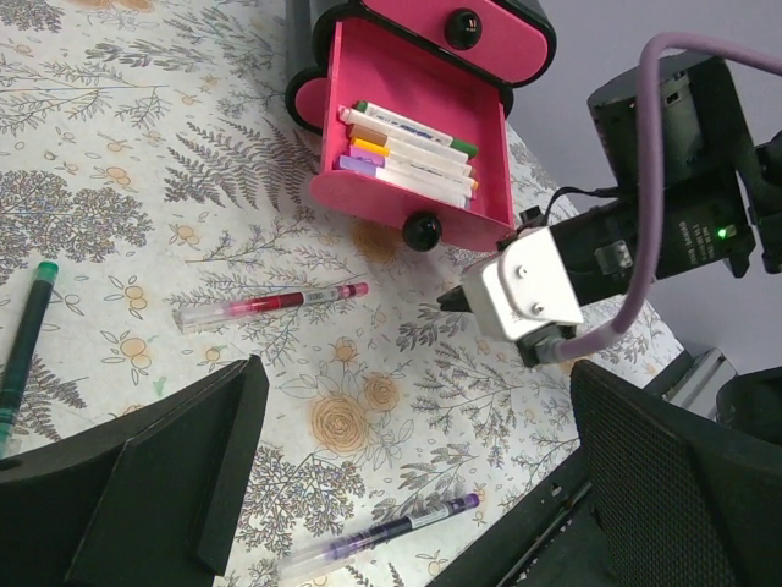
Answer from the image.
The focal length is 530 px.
Looking at this photo, which direction (right or left) should the gripper shift to avoid the green pen seen at (x=18, y=361)?

Right

How do I get the green pen seen at (x=18, y=361) to the location of the red pen seen at (x=198, y=317)? Answer in camera directions: left/right, up/down, forward/back.

Right by 5.8 cm, up by 1.9 cm, forward by 6.6 cm

